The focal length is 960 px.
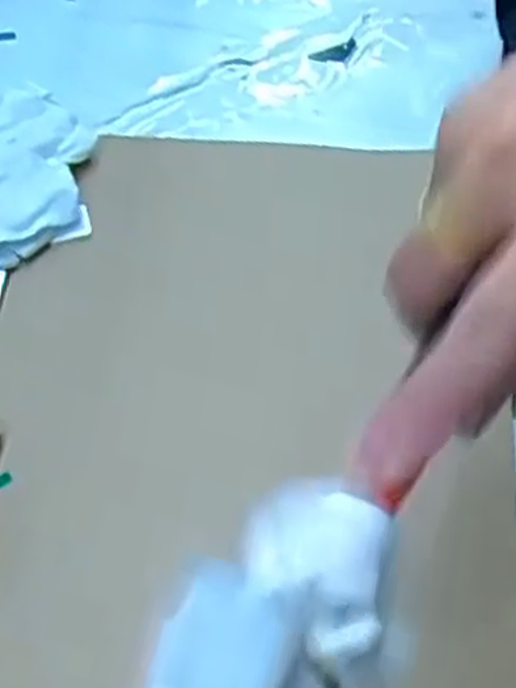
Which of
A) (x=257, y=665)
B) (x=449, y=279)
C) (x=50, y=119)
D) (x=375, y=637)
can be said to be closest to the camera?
(x=257, y=665)

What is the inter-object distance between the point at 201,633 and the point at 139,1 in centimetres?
47.3

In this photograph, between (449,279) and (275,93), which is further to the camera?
(275,93)

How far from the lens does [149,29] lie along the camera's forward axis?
0.565 m

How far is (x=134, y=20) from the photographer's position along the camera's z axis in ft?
1.874

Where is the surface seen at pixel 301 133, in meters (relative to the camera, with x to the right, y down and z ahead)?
(0.023, -0.110, 0.509)

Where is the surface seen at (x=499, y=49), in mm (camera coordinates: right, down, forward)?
(137, -167, 546)

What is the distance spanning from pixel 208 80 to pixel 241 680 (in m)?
0.409

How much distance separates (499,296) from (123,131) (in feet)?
1.036

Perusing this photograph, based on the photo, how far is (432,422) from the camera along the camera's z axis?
24.1 centimetres

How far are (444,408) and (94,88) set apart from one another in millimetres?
355

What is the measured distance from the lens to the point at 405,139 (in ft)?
1.630

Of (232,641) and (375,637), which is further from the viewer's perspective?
(375,637)

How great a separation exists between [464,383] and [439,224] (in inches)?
1.79

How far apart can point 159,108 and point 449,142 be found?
290mm

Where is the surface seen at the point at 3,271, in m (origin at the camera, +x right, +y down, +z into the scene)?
(-0.115, -0.032, 0.444)

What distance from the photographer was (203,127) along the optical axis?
0.511 m

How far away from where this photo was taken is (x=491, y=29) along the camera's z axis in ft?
1.827

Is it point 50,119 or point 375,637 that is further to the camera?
point 50,119

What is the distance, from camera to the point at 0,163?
0.460m

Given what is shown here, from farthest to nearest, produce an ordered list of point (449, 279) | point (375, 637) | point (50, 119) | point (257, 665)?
point (50, 119)
point (449, 279)
point (375, 637)
point (257, 665)

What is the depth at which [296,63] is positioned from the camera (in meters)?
0.551

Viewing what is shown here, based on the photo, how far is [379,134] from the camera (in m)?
0.503
